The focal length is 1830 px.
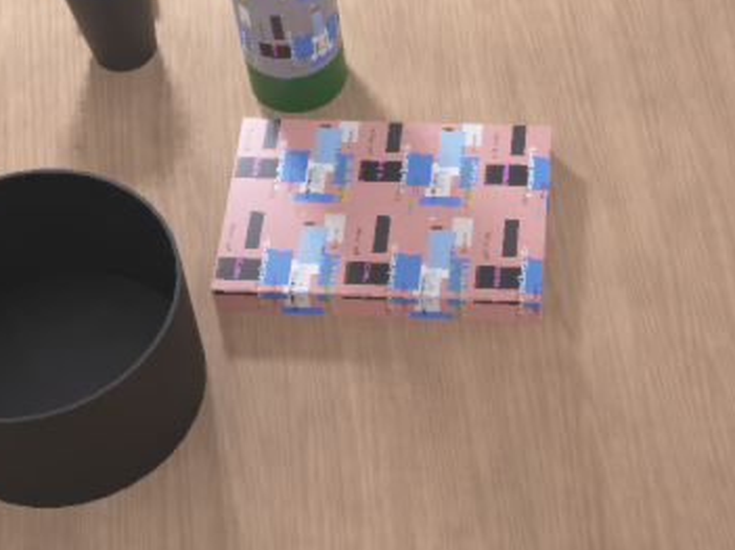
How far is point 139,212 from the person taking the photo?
4.045 ft

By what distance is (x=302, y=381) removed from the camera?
1.258m

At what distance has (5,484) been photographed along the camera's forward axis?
1197 millimetres

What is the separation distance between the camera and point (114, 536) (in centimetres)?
120.1

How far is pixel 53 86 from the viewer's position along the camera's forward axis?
1.442 meters

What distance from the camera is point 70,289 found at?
1318 millimetres

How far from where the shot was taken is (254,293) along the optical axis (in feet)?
4.188

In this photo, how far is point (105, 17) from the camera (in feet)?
4.542

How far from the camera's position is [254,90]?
4.627 ft
